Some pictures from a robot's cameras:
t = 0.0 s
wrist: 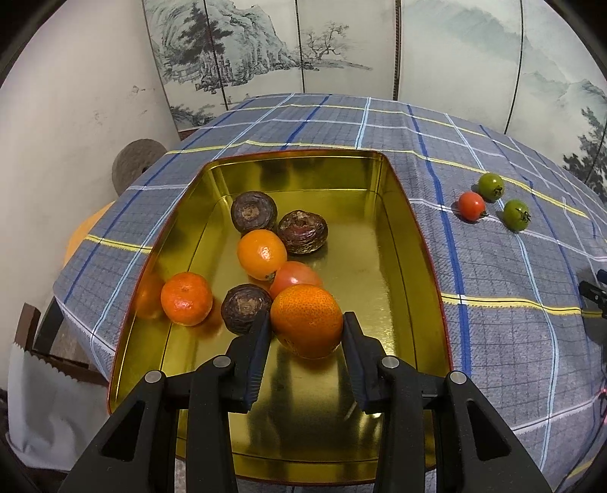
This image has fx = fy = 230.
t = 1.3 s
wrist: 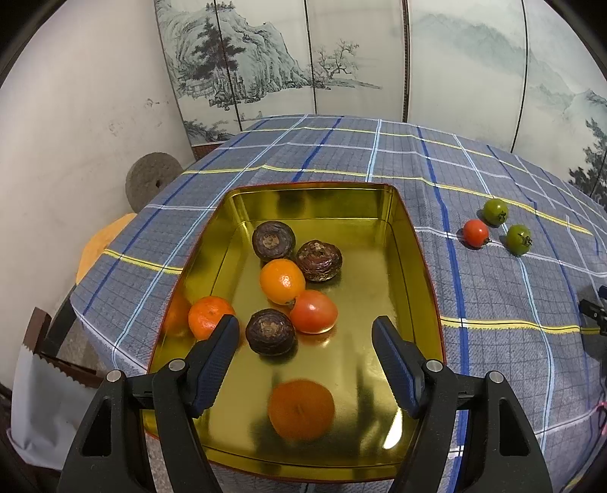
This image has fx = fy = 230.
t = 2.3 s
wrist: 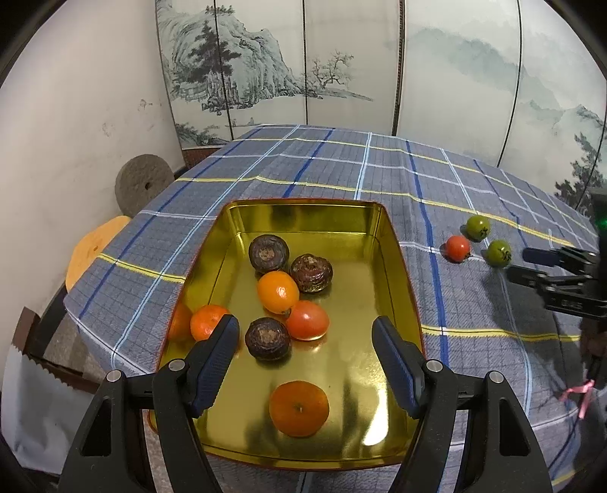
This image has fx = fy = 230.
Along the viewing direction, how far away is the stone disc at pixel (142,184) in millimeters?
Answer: 1186 mm
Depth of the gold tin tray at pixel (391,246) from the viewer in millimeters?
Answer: 210 mm
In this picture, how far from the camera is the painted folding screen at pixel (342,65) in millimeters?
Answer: 741 mm
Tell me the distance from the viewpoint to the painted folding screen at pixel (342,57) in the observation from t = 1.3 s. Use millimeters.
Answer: 722 mm
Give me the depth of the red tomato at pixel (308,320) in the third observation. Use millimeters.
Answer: 171 mm
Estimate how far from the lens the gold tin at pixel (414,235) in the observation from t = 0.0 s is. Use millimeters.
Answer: 137 mm
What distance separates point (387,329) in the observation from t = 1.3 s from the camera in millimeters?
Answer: 98 mm
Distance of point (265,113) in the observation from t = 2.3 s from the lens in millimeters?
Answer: 1098 mm
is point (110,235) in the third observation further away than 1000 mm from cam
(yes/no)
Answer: no
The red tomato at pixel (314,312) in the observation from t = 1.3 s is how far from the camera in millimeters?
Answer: 155 mm
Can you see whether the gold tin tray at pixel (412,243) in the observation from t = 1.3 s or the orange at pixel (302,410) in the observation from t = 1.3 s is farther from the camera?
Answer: the gold tin tray
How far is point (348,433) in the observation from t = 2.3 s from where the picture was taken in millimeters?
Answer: 132 mm
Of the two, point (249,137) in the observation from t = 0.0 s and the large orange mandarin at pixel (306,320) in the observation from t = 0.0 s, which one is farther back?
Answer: point (249,137) in the observation from t = 0.0 s
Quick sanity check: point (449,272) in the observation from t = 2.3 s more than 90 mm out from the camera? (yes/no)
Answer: yes
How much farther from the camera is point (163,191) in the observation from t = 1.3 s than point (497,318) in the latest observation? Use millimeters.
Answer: 178 mm
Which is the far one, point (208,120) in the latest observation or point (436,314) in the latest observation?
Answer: point (208,120) in the latest observation
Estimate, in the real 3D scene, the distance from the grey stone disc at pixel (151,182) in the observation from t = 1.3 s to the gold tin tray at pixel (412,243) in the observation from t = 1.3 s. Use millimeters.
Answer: 1564 mm
